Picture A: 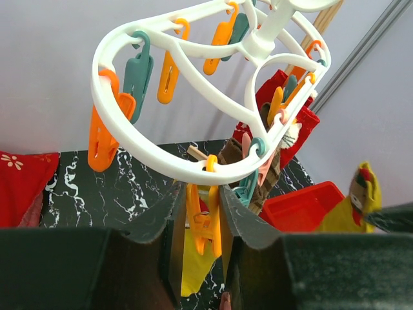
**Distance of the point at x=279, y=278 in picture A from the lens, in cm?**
3.5 centimetres

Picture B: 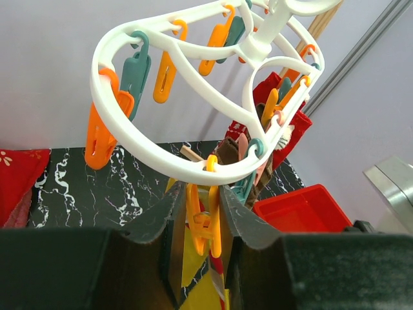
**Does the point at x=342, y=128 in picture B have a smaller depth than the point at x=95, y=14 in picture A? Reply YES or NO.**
NO

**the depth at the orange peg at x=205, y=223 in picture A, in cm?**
16.7 centimetres

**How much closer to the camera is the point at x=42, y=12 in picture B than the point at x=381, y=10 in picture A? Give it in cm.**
26.3 centimetres

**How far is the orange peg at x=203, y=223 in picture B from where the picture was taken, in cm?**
16.4 centimetres

